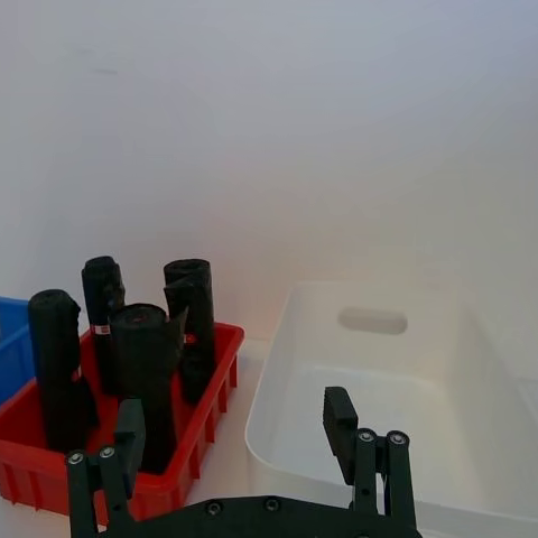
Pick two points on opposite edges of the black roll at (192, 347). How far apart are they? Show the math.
Real size ≈ 15.6 cm
Opposite edges: (186, 259), (196, 402)
Size in the image = √((196 − 186)² + (402 − 259)²) = 143 px
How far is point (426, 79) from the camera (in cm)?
44.9
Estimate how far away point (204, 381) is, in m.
0.469
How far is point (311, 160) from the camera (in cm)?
51.3
